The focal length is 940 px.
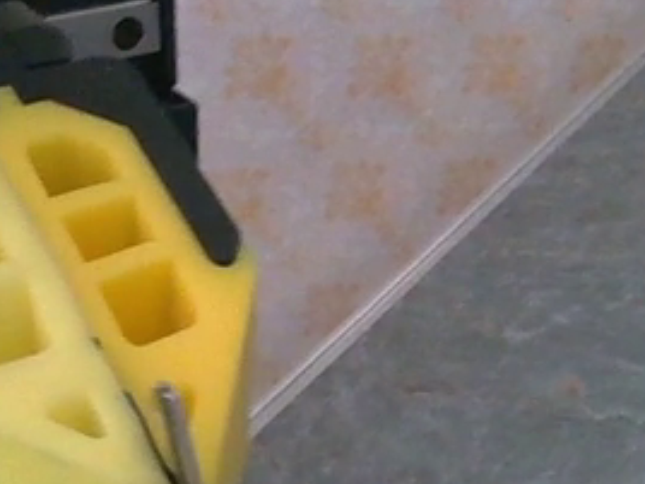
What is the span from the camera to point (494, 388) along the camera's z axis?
529 millimetres

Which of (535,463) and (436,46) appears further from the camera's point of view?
(436,46)

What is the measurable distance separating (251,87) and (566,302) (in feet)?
0.885

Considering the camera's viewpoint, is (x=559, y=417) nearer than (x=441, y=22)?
Yes

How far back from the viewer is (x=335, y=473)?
555mm

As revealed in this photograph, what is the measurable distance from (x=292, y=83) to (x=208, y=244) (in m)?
0.582

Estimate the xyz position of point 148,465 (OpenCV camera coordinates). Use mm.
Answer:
(-18, 23, 94)

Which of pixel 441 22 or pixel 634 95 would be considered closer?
pixel 634 95

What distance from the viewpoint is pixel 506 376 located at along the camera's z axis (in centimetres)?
53.1

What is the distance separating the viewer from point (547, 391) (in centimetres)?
50.4

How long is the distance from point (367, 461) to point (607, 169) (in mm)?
239

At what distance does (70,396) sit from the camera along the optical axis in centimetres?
9.6

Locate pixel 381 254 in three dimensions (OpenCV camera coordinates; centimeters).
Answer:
(4.4, 1.0, 75.0)

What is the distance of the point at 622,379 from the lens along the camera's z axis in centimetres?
48.0

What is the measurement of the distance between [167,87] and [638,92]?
54.2cm

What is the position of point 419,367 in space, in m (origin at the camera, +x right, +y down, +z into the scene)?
(0.058, 0.077, 0.581)

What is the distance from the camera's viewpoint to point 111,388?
0.322 feet

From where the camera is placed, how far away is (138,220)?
12.0 cm

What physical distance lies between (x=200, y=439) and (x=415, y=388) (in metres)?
0.478

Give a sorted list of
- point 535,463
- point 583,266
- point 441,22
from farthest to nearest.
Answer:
point 441,22 > point 583,266 > point 535,463

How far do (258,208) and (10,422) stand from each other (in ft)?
2.009

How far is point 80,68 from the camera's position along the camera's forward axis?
0.133 m

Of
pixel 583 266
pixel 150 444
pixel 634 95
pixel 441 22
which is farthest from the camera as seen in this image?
pixel 441 22
